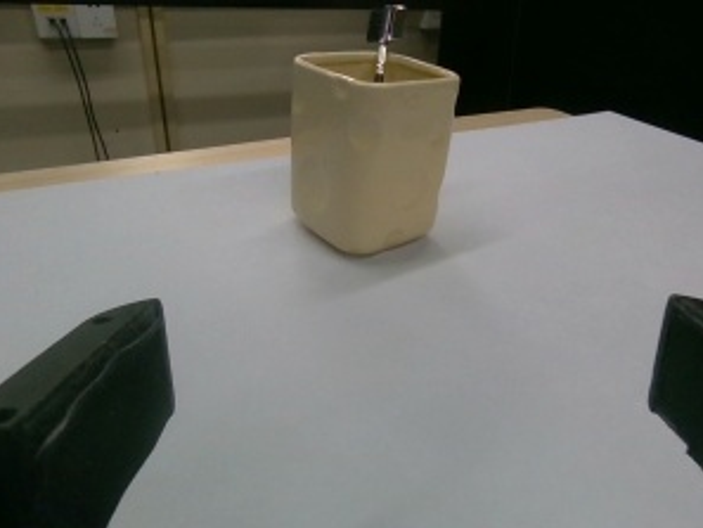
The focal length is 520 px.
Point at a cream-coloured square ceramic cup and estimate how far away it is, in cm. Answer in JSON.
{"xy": [368, 126], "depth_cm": 27.6}
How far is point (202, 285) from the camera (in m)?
0.292
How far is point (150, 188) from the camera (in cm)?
39.0
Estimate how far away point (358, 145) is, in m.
0.282
